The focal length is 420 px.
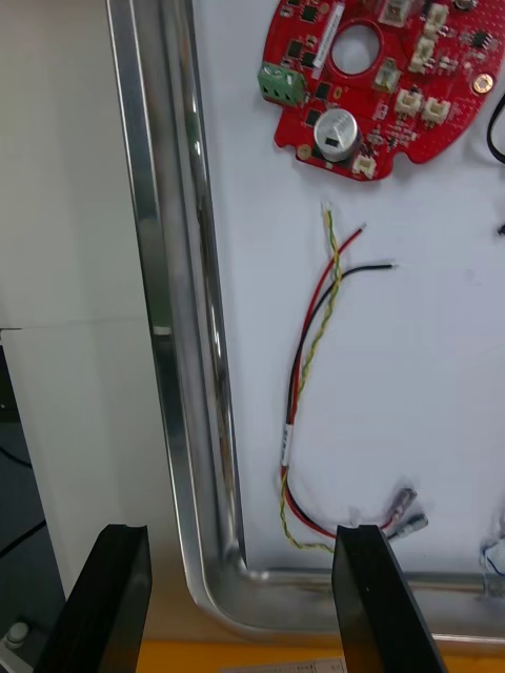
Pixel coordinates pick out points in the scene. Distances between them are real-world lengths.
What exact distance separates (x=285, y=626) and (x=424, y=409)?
0.429ft

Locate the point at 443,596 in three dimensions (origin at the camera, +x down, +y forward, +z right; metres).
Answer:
(0.134, 0.211, 0.103)

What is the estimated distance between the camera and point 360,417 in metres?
0.205

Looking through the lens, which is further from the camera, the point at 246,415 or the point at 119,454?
the point at 119,454

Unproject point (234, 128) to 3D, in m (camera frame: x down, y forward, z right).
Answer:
(-0.091, 0.181, -0.004)

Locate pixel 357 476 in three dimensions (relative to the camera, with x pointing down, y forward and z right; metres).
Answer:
(0.072, 0.213, 0.058)

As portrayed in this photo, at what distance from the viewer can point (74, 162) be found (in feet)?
0.650

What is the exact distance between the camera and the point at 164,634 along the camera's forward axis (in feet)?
0.862

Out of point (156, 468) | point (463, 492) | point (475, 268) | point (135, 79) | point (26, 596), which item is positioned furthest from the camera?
point (26, 596)

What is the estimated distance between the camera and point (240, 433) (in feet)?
0.709

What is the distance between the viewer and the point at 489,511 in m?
0.207

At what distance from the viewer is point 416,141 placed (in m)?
0.161

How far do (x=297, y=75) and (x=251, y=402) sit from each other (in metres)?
0.144

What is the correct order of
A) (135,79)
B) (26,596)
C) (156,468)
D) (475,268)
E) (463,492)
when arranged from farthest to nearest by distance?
(26,596), (156,468), (463,492), (475,268), (135,79)

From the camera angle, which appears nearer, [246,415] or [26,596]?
[246,415]

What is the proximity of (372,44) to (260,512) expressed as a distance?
224 millimetres

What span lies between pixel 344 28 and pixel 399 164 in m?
0.057

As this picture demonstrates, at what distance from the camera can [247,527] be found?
22.8cm

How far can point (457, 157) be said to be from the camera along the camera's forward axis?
0.172 metres

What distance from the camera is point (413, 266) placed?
0.185 metres

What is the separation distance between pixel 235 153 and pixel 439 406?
0.497 ft

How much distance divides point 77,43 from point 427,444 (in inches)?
9.80

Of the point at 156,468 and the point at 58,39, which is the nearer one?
the point at 58,39
